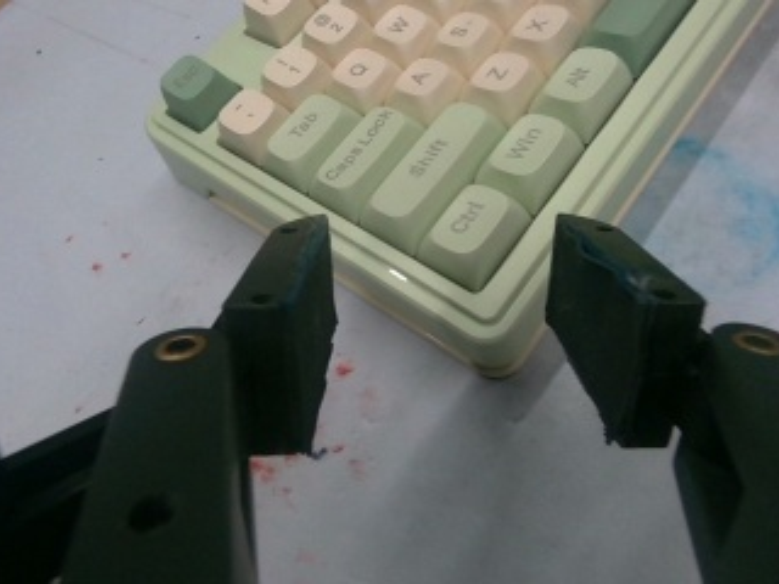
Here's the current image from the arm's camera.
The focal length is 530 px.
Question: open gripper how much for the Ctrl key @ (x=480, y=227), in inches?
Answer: Approx. 0.7 inches

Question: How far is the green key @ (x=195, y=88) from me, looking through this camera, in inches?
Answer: Approx. 6.2 inches

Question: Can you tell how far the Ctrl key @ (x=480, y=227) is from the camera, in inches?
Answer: Approx. 4.6 inches

